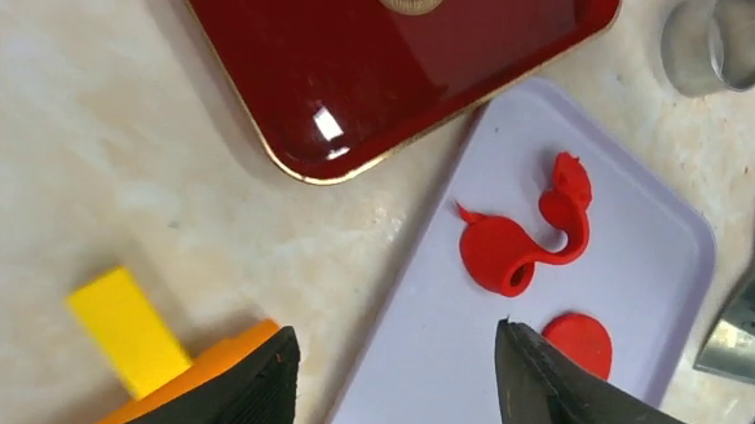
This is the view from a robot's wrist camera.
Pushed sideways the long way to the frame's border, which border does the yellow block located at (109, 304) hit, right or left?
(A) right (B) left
A

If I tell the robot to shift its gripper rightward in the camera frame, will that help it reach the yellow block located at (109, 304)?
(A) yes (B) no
B

